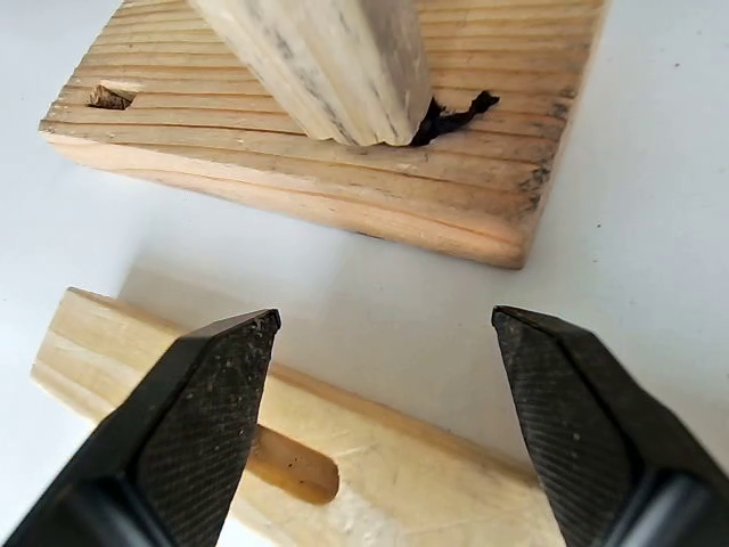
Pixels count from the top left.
The distance from the camera to pixel [322, 415] is 10 cm.
Weighing pixel [340, 505] against pixel [64, 398] for camera distance, the nearer is pixel [340, 505].
Measured from the camera, the closer of pixel [336, 255] and pixel [500, 112] is pixel [500, 112].
From where the picture was taken, pixel [631, 219] is about 11 cm away.
Seen from the camera, pixel [304, 274] lies at a depth of 14 cm.
Between pixel [631, 219] and pixel [500, 112], the distance is 5 cm.
Taking depth into account, pixel [64, 398] and pixel [336, 255] are 12 cm apart.
